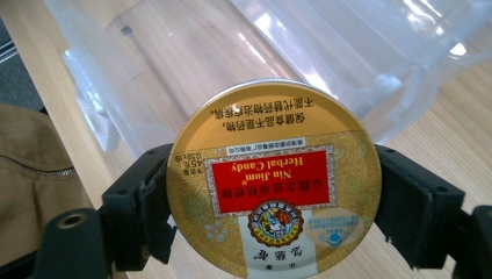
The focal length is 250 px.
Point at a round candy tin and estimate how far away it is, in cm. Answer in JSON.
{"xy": [274, 171], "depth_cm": 6.9}
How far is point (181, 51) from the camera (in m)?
0.298
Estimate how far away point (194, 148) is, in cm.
7.0
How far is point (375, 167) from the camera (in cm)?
6.8
